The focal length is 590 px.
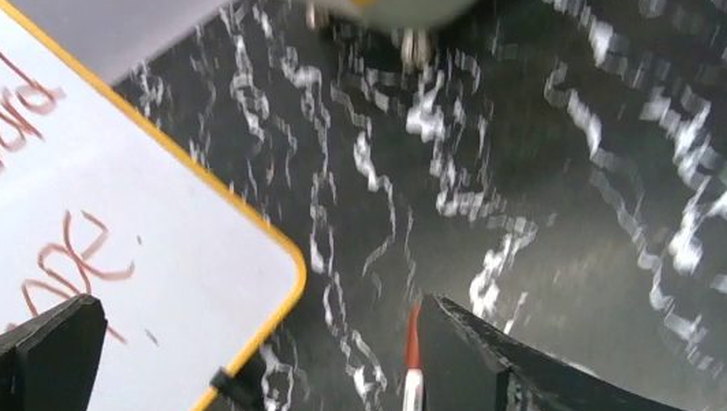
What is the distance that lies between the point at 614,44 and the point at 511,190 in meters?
0.122

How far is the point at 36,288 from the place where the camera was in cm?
33.7

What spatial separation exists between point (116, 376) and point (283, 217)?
6.81 inches

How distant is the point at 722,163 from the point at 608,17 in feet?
0.450

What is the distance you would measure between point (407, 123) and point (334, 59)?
0.117 metres

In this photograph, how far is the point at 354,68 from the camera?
51.4 centimetres

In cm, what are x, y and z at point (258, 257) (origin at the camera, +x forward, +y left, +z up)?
(37.2, 6.7, -3.3)

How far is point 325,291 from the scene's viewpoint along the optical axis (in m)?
0.409

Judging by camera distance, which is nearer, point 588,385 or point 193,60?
point 588,385

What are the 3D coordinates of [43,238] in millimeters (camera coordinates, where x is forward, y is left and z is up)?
(337, 194, -19)

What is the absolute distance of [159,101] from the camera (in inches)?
24.41

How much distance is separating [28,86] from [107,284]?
0.416 feet

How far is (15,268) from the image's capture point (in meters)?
0.333

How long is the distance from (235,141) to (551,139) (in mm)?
270

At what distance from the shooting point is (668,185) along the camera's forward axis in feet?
1.161

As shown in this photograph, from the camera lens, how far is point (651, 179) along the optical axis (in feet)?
1.177

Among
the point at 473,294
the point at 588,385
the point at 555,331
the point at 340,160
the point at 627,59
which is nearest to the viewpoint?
the point at 588,385

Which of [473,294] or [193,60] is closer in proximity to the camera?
[473,294]

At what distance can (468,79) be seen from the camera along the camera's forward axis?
0.454 meters

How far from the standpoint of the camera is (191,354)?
36.4 centimetres

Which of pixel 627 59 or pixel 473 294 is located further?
pixel 627 59

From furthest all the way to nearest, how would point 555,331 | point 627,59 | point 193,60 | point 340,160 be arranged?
point 193,60 → point 340,160 → point 627,59 → point 555,331

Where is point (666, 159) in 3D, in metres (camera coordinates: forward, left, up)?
(0.362, -0.171, 0.026)
